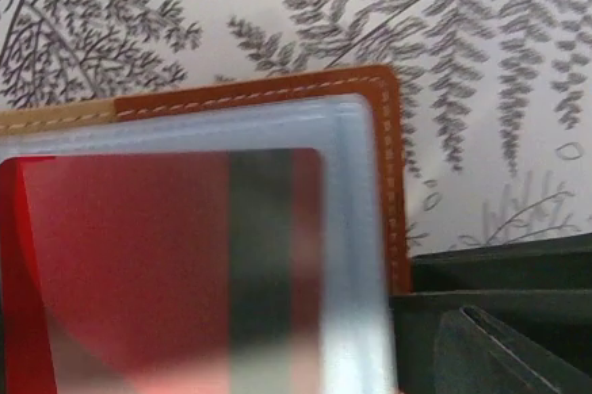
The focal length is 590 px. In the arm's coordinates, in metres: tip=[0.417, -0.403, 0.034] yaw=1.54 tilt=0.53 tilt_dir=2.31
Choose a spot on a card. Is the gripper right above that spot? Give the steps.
Card: at (160, 245)
Going straight down, the gripper lands at: (206, 319)
Error right in the picture ≈ -0.008 m
Error up in the picture ≈ 0.015 m
Picture right, in the arm's axes = (cos(yaw), sin(yaw)) = (cos(1.54), sin(1.54)) = (0.031, 1.000)
Picture up, in the arm's axes = (-sin(yaw), cos(yaw)) = (-1.000, 0.031)
Move = error right · picture right + error up · picture up = -0.008 · (0.031, 1.000) + 0.015 · (-1.000, 0.031) = (-0.015, -0.008) m
Goal = tip + move = (0.417, -0.403) + (-0.015, -0.008) = (0.402, -0.411) m
Length of the move = √((-0.015)² + (-0.008)²) = 0.017 m
Lined up (within 0.02 m)? 0.017 < 0.02, so yes
